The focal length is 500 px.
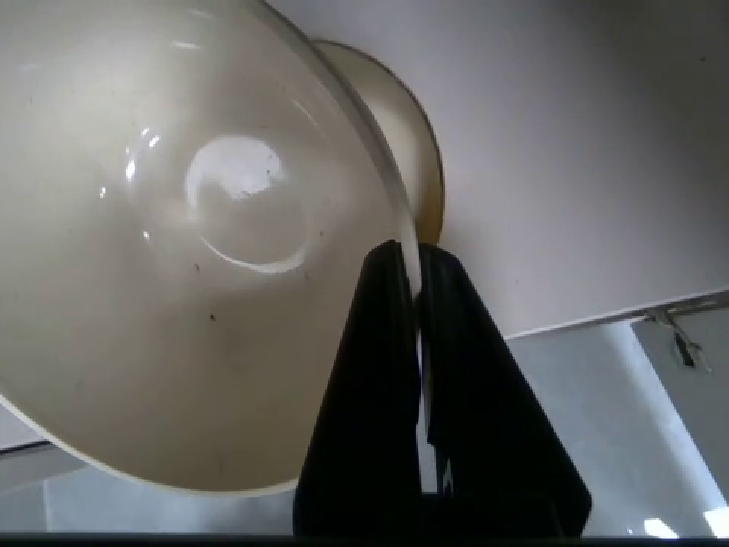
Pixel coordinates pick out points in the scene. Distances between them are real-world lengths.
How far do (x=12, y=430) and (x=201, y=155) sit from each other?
207 mm

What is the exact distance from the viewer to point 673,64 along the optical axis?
21.1cm

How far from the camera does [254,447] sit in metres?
0.171

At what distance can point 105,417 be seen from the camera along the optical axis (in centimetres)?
17.6

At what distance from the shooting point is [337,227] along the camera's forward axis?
0.177 metres

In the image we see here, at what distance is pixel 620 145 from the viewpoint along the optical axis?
21.6cm

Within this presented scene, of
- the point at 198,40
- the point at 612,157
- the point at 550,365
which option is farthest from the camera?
the point at 550,365

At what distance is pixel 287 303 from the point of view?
0.641 ft

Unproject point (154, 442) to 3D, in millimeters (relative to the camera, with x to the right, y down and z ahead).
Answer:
(-73, 59, 174)

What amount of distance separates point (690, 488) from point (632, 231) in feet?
1.535

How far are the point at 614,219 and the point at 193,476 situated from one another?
0.627 ft

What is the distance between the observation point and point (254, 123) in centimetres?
17.8

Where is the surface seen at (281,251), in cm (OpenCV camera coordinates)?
(-3.2, -0.8, 19.7)

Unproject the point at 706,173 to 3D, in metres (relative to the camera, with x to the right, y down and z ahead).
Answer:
(0.141, -0.041, 0.203)

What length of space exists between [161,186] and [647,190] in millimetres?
199

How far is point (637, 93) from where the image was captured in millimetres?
216

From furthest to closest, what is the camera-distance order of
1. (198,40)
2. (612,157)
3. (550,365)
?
(550,365) → (612,157) → (198,40)

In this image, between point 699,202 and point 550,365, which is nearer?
point 699,202

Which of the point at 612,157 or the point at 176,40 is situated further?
the point at 612,157

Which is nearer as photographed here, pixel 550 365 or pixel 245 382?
pixel 245 382

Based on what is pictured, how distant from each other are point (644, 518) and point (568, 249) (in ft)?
1.554

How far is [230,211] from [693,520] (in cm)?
58.8

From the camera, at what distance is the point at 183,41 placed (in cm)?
15.8
